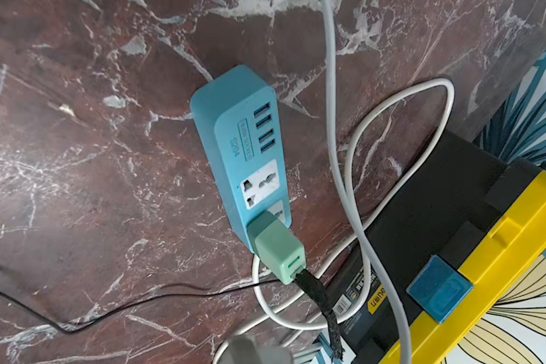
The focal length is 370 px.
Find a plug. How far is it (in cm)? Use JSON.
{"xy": [278, 247], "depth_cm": 29.2}
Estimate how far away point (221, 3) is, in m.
0.22
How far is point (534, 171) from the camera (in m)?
0.42
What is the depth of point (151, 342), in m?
0.39
